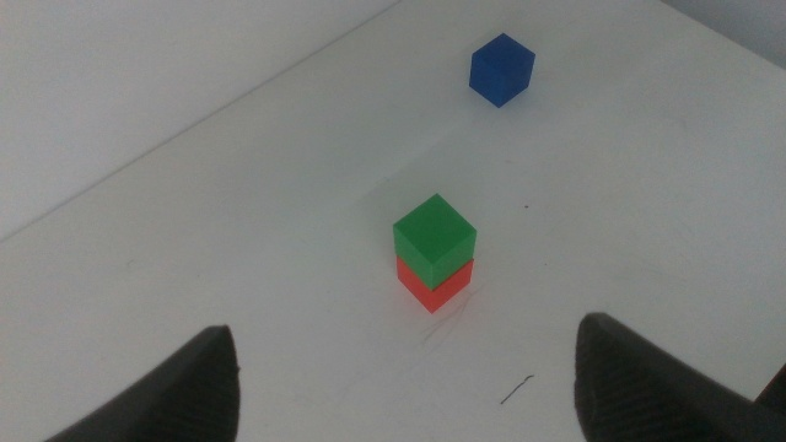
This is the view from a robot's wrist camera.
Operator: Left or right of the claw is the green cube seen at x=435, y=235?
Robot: right
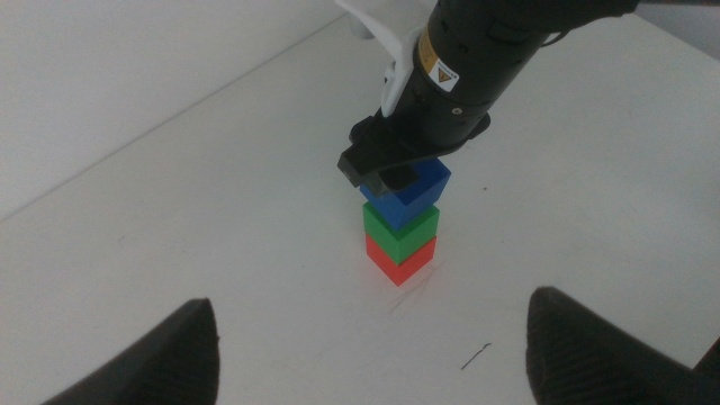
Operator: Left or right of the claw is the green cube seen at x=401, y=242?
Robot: right
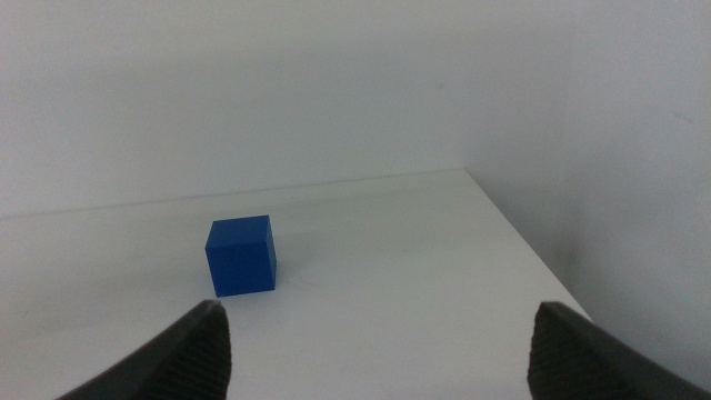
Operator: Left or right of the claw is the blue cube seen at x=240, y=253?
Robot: left
